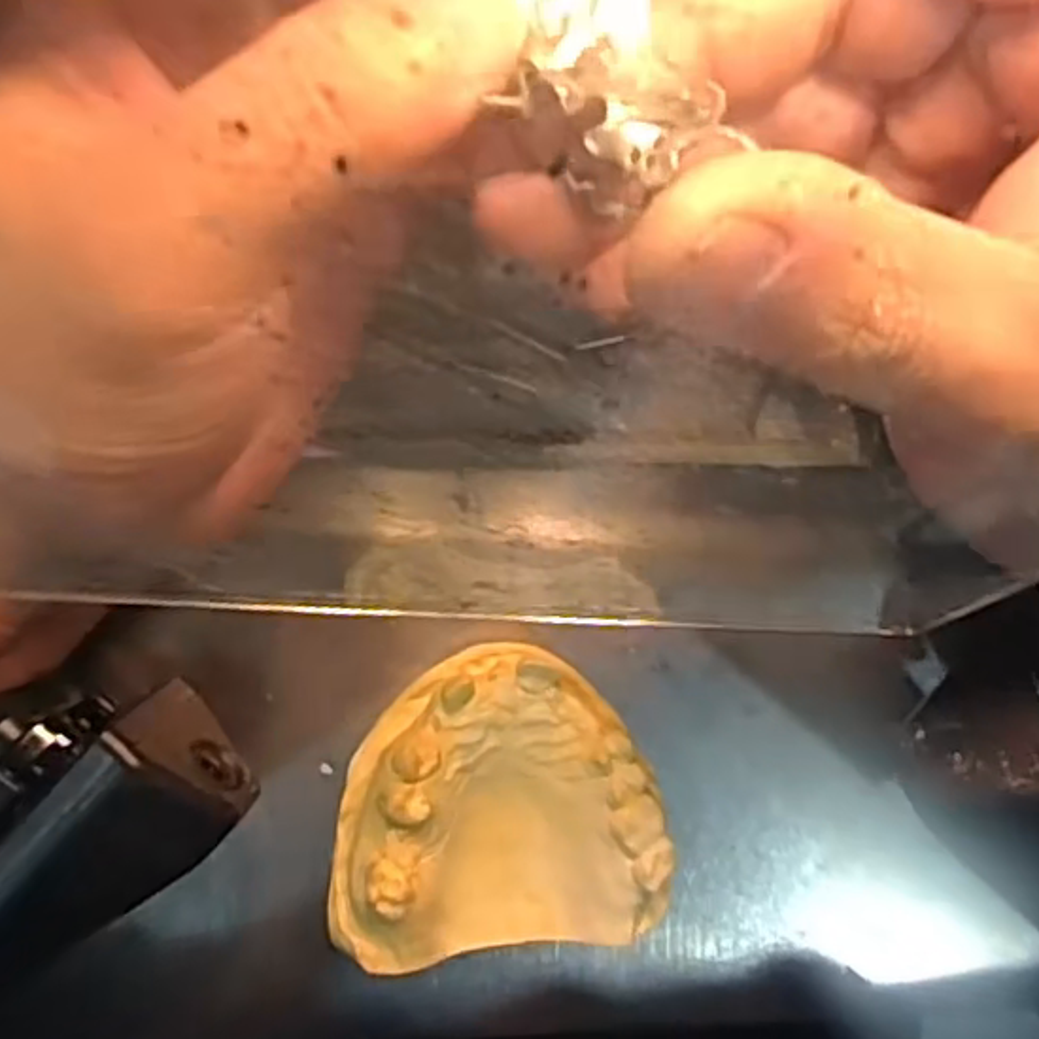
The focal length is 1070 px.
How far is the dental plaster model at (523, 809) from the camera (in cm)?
23.2
